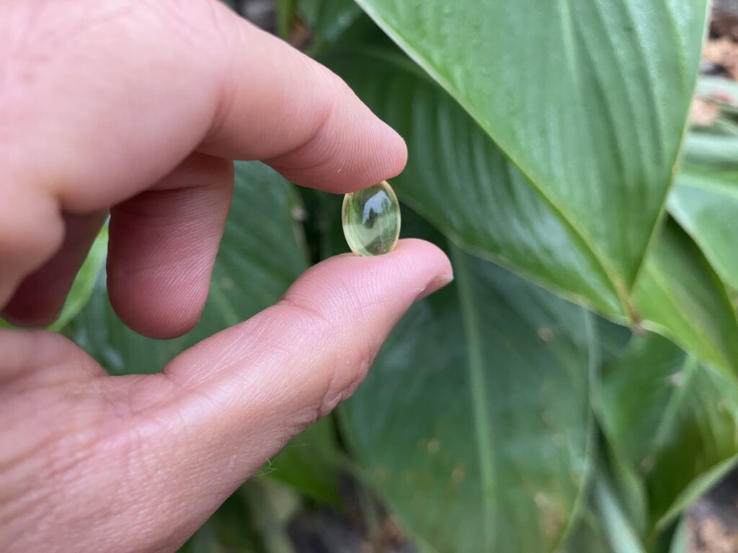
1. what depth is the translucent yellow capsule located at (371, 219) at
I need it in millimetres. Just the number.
123
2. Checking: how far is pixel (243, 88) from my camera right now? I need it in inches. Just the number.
4.0
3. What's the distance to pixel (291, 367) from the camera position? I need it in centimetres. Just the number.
10.7
